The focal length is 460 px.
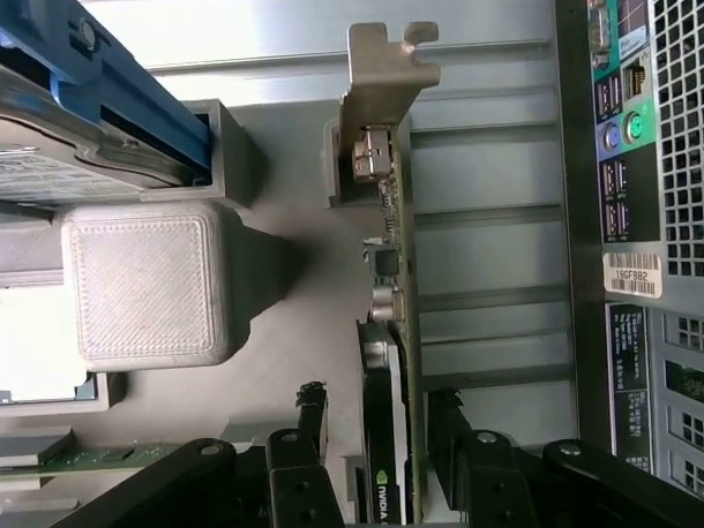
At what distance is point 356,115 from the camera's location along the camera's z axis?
0.119 metres

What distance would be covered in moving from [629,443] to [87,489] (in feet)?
0.842

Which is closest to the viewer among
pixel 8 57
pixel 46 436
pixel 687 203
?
pixel 8 57

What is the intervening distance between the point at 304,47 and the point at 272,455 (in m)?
0.189

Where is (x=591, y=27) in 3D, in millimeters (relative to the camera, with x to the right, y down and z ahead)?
(104, -103, 195)

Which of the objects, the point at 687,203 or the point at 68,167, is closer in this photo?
the point at 68,167

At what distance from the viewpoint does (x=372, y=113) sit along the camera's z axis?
118 millimetres

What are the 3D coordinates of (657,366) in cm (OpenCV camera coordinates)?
(13.6, 4.6, 20.0)

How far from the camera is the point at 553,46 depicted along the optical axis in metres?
0.207

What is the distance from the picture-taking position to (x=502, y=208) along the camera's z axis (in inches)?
8.60

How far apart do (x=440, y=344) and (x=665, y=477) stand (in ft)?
0.375

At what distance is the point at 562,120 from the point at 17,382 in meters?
0.269

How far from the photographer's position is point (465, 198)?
219mm

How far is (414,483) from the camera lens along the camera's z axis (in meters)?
0.141

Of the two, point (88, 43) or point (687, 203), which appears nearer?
point (88, 43)

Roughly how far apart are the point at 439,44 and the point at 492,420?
0.184 meters

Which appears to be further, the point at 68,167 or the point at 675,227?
the point at 675,227

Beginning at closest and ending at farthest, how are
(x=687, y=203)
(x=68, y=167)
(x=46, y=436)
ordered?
1. (x=68, y=167)
2. (x=687, y=203)
3. (x=46, y=436)

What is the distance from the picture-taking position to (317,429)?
11.6 cm

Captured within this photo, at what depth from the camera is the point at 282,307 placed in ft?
0.712

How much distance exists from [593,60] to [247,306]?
186 millimetres

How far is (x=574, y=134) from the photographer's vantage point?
0.202 m

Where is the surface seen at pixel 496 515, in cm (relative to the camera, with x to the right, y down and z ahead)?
(2.4, 4.2, 7.4)
